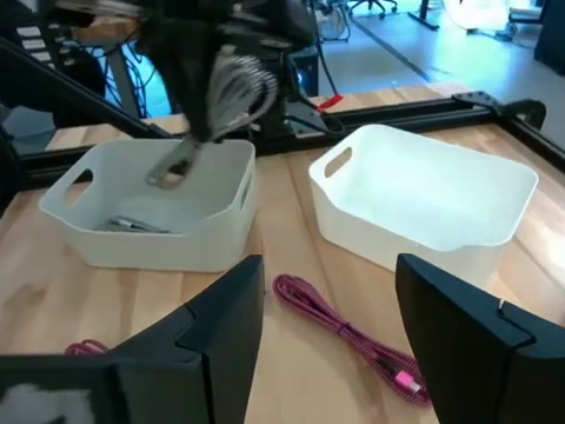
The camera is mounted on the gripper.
Report the depth value at the spot at [193, 324].
Answer: I'd say 6.8 centimetres.
How far off is the spot at [179, 35] from the spot at [193, 324]?
Answer: About 22.3 centimetres, straight-line.
What's the distance to the spot at [299, 236] from the camera position?
Answer: Around 42.8 centimetres.
The spot at [457, 329] is how far from the spot at [28, 48]?
Answer: ~173.2 centimetres
From this vantage point, how far off is the spot at [502, 328]?
Answer: Approximately 6.5 centimetres.
Which is farther away in this picture, the spot at [28, 48] or the spot at [30, 391]?
Answer: Probably the spot at [28, 48].
